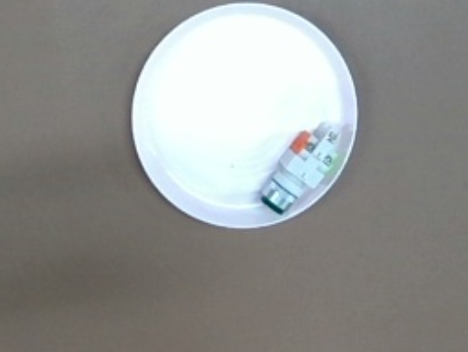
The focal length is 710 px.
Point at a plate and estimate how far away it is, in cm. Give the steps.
Pixel: (244, 77)
Edge pixels: (132, 115), (357, 115)
Size in the image = 357 - 132 = 225 px
Physical size ≈ 18.5 cm
Distance = focal length · physical size / size in the image = 710 · 18.5 / 225 = 58.4 cm
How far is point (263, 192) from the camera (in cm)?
58.9
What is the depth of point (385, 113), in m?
0.591
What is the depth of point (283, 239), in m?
0.616
